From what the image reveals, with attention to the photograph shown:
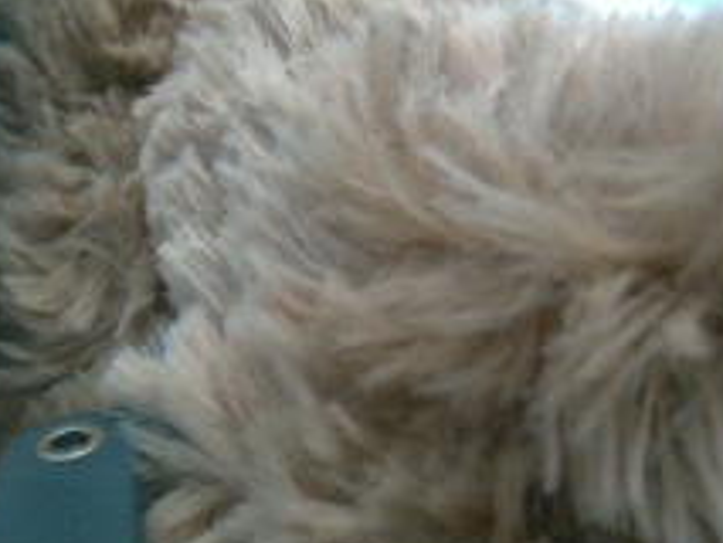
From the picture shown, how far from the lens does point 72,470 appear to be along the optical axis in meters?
0.073

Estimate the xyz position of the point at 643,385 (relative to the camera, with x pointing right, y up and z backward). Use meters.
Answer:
(0.024, -0.010, -0.062)

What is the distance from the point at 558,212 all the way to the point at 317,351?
2.6 centimetres

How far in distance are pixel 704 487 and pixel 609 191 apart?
27 mm

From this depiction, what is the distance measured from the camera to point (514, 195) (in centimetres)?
6.8

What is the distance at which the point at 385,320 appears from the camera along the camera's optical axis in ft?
0.224

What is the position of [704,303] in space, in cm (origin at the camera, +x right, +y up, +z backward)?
(3.0, -0.3, -6.3)

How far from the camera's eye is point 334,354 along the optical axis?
6.9cm

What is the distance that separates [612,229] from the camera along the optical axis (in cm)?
6.5

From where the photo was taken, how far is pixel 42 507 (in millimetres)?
69

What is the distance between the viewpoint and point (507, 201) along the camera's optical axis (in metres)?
0.067

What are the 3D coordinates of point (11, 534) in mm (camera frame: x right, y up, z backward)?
(-30, -23, -66)

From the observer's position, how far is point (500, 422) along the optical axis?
0.066 m

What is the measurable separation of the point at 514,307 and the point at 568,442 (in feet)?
0.041

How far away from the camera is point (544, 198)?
67 mm

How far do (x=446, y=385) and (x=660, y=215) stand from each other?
2.4 cm

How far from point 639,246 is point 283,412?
3.6 centimetres

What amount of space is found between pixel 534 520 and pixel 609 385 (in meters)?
0.014
